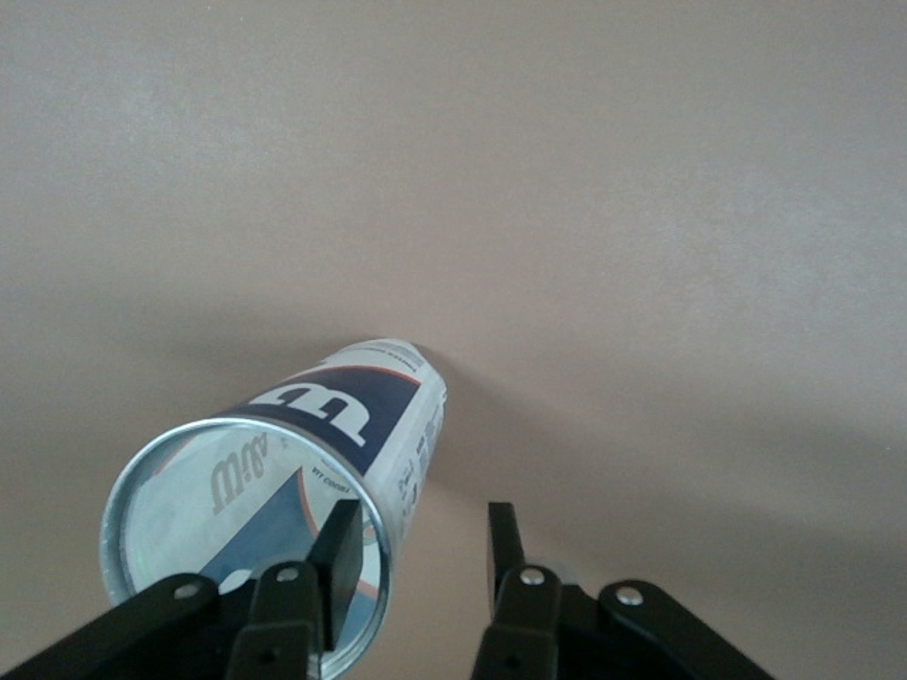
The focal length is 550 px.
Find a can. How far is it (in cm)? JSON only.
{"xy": [231, 495], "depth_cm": 19.1}
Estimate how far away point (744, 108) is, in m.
0.308
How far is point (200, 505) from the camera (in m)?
0.176
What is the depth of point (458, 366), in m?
0.336
